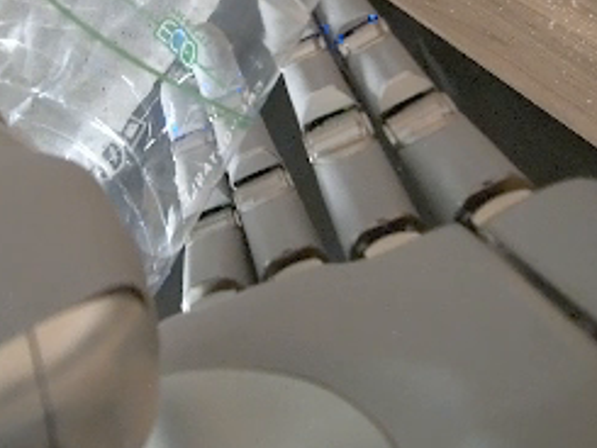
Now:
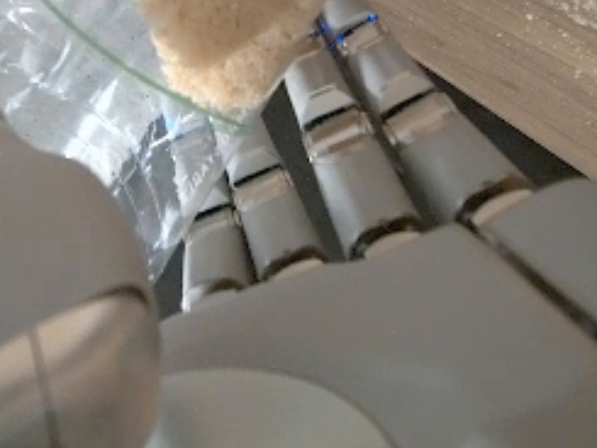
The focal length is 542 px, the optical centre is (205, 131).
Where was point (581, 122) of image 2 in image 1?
[557, 72]
